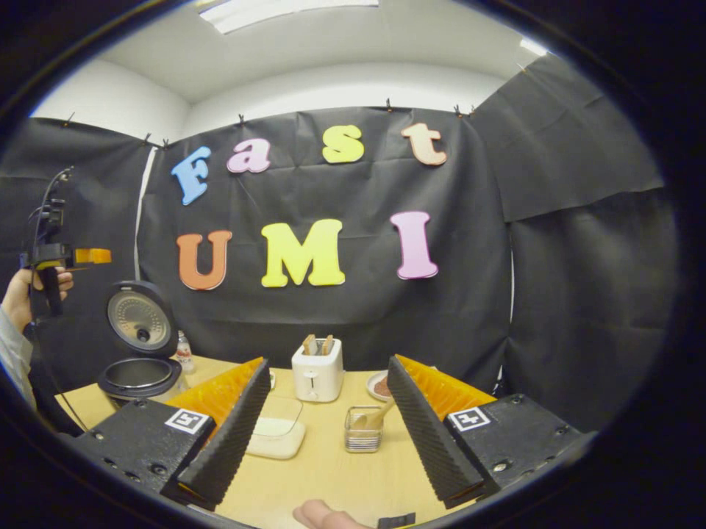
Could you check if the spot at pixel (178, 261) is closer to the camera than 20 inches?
No
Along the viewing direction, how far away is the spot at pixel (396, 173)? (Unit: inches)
Maybe 39.4 inches.
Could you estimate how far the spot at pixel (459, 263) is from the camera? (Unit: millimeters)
About 938 millimeters from the camera.
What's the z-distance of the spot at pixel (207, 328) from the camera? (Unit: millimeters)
929 millimeters.
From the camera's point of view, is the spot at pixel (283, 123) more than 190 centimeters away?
No
